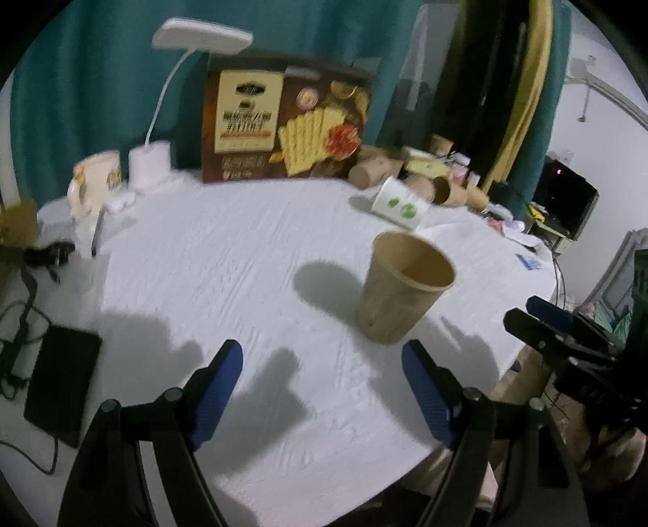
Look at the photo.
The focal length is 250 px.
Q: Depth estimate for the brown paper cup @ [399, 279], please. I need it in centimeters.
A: 16.6 cm.
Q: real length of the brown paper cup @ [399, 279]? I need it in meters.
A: 0.099 m.
